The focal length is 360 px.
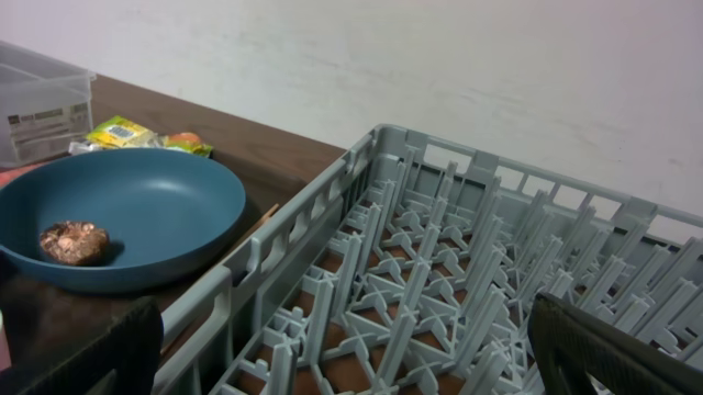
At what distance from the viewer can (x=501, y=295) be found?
24.7cm

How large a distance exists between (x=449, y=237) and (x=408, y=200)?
7.9 cm

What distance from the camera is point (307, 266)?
1.092 feet

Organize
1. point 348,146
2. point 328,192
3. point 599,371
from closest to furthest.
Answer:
point 599,371 < point 328,192 < point 348,146

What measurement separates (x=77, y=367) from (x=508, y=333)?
0.33 meters

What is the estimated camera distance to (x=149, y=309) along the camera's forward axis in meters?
0.08

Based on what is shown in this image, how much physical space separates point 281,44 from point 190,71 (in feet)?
0.69

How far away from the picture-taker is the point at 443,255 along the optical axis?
0.39m

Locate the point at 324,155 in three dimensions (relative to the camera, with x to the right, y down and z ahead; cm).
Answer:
(-4.0, -6.9, 61.2)

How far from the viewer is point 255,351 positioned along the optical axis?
0.26 m

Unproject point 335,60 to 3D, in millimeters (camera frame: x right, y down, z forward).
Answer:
(-21, -225, 594)

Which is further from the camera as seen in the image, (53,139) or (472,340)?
(53,139)

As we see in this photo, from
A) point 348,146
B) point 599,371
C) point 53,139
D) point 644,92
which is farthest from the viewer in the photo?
point 348,146

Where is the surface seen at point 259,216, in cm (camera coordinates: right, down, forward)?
(-10.3, 2.4, 41.5)

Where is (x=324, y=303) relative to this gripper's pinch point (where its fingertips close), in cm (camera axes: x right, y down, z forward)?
(-1.5, 3.4, 13.5)

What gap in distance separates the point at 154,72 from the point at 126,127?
0.33 meters

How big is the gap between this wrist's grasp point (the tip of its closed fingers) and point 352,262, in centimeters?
18.7

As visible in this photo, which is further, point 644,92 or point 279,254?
point 644,92

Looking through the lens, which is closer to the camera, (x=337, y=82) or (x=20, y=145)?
(x=20, y=145)

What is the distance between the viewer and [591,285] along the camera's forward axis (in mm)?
360

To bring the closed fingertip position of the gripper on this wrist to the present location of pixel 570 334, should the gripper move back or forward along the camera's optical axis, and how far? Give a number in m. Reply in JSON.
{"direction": "back", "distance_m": 0.021}

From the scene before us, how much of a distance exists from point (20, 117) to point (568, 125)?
0.70 meters

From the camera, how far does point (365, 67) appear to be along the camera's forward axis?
22.96 inches

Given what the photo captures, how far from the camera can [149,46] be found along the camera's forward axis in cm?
69.3

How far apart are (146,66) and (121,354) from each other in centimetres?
79.4

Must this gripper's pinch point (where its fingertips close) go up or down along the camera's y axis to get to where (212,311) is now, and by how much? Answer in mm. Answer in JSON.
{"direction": "down", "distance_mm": 41}

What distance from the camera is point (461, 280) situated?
0.36m
